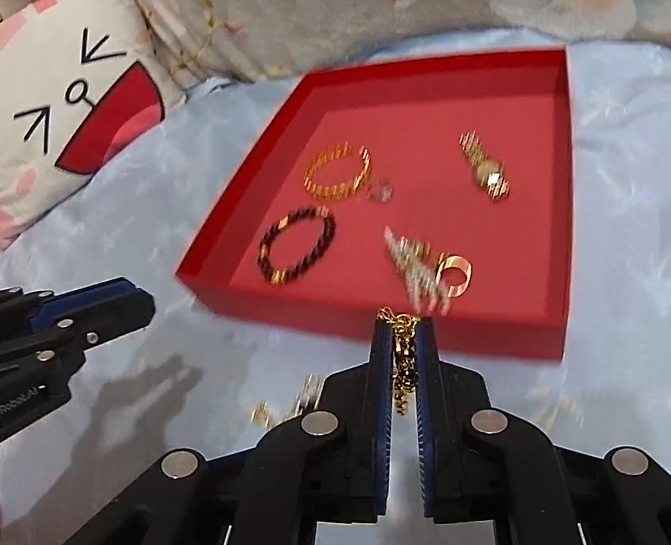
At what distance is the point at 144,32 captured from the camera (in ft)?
1.978

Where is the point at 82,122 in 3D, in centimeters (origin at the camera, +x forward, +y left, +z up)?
(53.7, 36.3, 19.5)

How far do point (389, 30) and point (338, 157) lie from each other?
207 mm

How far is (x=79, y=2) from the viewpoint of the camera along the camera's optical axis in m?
0.518

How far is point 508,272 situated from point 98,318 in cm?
22.4

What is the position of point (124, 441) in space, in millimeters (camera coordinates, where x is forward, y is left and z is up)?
(272, 148, -117)

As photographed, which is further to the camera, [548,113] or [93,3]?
[93,3]

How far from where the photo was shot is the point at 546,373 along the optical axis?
215 millimetres

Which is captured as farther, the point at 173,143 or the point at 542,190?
the point at 173,143

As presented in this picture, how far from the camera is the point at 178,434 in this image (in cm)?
26.4

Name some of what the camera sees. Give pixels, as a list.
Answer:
- rose-gold ring [452,275]
- gold link chain [401,361]

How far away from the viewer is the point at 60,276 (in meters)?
0.440

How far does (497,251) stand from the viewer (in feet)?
0.882

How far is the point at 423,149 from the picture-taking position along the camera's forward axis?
0.349 metres

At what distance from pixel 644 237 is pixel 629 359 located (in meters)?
0.090

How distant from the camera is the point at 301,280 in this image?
0.317m

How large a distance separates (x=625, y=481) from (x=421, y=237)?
0.248 metres

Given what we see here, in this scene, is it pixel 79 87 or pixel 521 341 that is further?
pixel 79 87
